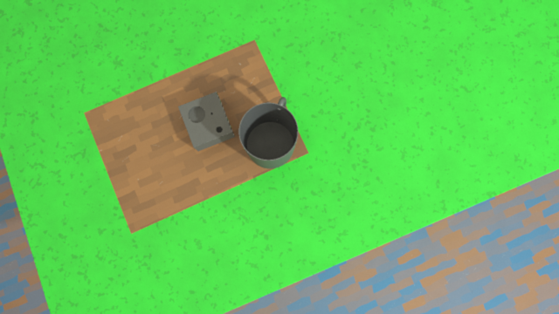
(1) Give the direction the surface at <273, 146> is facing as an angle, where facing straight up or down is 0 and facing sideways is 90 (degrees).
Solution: 0°
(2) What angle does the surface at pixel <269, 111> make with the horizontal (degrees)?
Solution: 89°
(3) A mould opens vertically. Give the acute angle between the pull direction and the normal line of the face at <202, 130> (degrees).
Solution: 0°
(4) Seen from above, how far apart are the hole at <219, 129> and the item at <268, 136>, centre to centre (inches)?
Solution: 4 inches
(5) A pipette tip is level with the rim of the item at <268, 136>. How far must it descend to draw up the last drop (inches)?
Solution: 5 inches
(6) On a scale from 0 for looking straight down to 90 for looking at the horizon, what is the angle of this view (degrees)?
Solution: 9°
